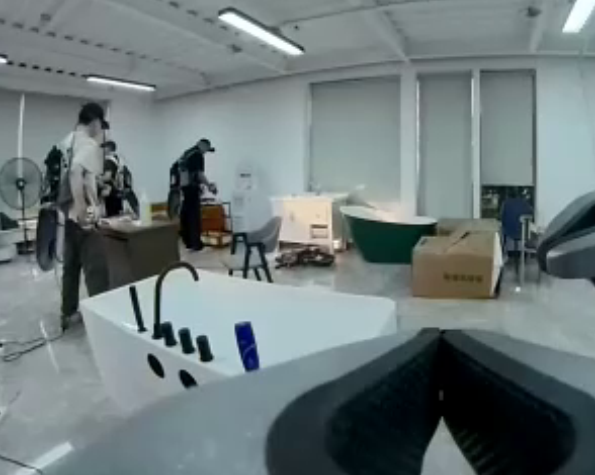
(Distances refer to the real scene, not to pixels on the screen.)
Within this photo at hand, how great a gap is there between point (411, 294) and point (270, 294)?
162.8 cm

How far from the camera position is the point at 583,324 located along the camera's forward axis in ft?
5.231

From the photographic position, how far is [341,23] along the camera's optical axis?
122.27 inches

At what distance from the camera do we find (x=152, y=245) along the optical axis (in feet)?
8.879

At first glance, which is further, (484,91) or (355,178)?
(355,178)

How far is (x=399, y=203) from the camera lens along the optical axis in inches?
168.36

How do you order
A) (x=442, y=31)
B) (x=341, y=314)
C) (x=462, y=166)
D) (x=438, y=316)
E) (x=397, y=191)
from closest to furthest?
(x=341, y=314)
(x=438, y=316)
(x=442, y=31)
(x=462, y=166)
(x=397, y=191)

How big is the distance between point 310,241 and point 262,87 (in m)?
2.770

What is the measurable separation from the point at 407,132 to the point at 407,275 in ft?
6.811

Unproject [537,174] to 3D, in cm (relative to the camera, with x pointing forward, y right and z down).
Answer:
(300.8, 298.6, -74.6)

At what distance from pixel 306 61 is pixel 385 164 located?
80.00 inches

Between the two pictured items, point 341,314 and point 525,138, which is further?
point 525,138

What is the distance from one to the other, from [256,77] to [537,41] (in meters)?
4.366

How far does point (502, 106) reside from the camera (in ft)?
10.284

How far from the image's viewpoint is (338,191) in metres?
4.781

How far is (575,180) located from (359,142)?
3.182 meters

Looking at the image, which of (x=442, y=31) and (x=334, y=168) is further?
(x=334, y=168)

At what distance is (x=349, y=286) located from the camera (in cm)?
324.1

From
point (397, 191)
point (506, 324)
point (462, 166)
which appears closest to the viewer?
point (506, 324)

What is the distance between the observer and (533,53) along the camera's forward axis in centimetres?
248.3

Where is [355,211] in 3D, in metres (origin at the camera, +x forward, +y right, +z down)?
(4.104, 0.750, -0.345)

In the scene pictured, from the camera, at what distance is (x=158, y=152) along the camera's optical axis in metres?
6.750

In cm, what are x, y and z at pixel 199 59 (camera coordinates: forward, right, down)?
(473.8, -176.6, -273.2)
